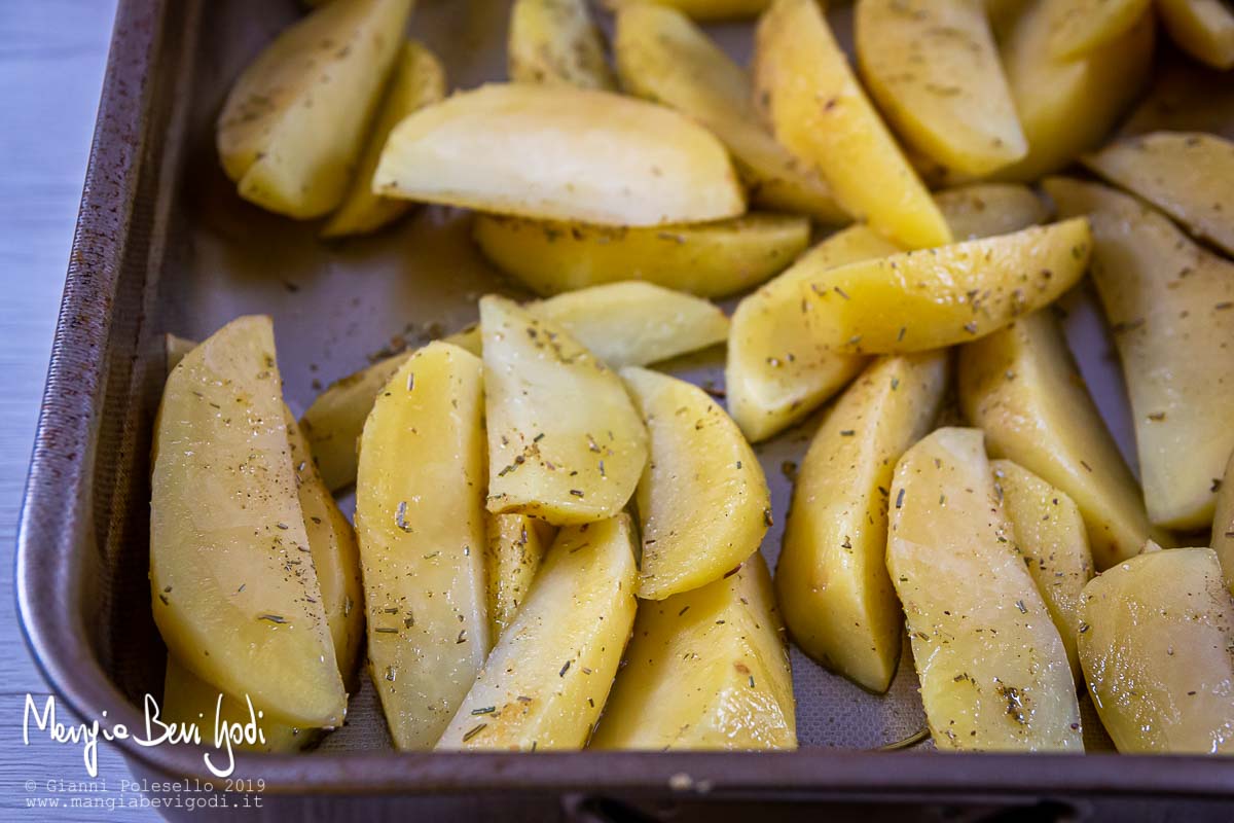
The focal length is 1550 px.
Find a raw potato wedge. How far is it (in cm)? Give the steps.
Position in the image: (426, 539)
Edge pixels: (419, 747), (430, 344)
Span in the image = √((430 − 419)² + (747 − 344)²) = 403 px
Physical span ≈ 7.5 cm
Depth = focal length × physical span ÷ span in the image = 1550 × 7.5 ÷ 403 = 28.8 cm
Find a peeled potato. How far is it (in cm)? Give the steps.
Position in the image: (561, 156)
Edge pixels: (388, 142), (735, 175)
Span in the image = √((735 − 388)² + (175 − 142)²) = 349 px
Physical span ≈ 7.9 cm
Depth = focal length × physical span ÷ span in the image = 1550 × 7.9 ÷ 349 = 35.1 cm
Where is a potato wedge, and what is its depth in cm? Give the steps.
Position in the image: (236, 534)
Edge pixels: (206, 342), (273, 716)
Span in the image = √((273 − 206)² + (716 − 342)²) = 380 px
Physical span ≈ 6.8 cm
Depth = focal length × physical span ÷ span in the image = 1550 × 6.8 ÷ 380 = 27.7 cm
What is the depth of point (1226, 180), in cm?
35.0
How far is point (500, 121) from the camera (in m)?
0.355
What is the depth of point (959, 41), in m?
0.371
